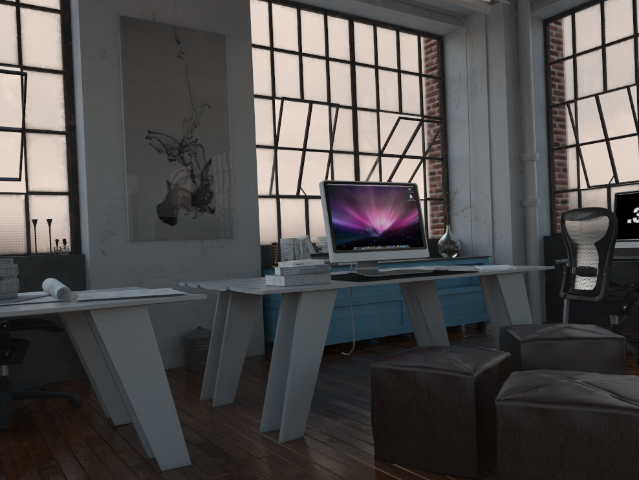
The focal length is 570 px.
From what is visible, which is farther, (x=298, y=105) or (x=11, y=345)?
(x=298, y=105)

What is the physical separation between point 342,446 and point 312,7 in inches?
171

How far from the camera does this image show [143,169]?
4.26 meters

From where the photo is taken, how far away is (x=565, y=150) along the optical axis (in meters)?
5.96

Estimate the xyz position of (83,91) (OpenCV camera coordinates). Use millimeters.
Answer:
(-1669, -1049, 4068)

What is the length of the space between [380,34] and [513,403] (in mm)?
5014

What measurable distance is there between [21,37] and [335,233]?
110 inches

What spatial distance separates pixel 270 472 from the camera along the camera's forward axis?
2224 millimetres

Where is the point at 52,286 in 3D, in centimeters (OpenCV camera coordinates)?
(-120, 21, 256)

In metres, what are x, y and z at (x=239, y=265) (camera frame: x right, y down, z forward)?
(-0.65, 0.21, 4.68)

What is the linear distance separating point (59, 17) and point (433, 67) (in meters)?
3.83

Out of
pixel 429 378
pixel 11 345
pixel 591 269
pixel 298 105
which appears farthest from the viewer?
pixel 298 105

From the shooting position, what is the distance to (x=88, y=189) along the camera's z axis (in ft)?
13.3

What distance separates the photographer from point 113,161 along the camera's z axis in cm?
417

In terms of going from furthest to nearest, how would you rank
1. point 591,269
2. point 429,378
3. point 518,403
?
point 591,269, point 429,378, point 518,403

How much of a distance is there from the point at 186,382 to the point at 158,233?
3.78 ft

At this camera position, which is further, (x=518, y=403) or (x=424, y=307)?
(x=424, y=307)

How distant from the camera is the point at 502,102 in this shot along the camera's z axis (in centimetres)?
579

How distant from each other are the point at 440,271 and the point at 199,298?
1.61 meters

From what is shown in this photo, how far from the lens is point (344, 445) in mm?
2490

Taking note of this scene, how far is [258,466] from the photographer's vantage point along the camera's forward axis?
2.29 metres

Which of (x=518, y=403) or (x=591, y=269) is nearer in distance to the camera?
(x=518, y=403)

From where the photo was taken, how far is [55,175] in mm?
4245
